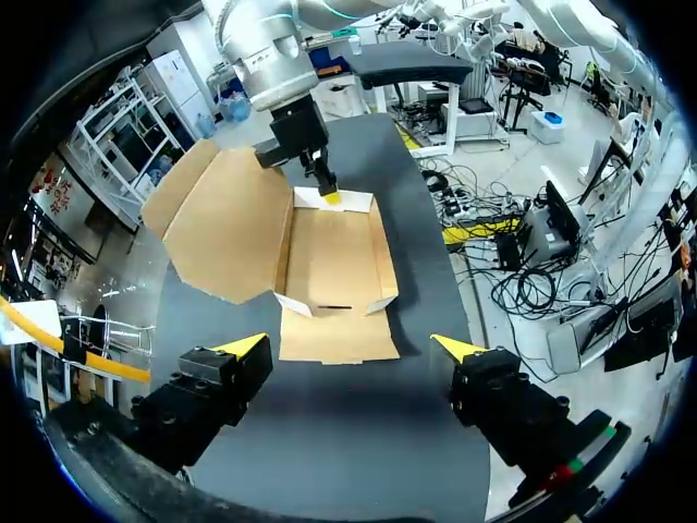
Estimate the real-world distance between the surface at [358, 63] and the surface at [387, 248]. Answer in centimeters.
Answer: 137.3 centimeters.
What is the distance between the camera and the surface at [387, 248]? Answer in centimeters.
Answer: 33.3 centimeters.
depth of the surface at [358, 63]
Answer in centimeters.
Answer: 105.1 centimeters.
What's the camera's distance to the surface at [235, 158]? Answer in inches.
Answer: 11.0 inches.
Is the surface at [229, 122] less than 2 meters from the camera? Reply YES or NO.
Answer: NO.
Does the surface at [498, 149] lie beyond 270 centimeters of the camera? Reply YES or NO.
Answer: NO.
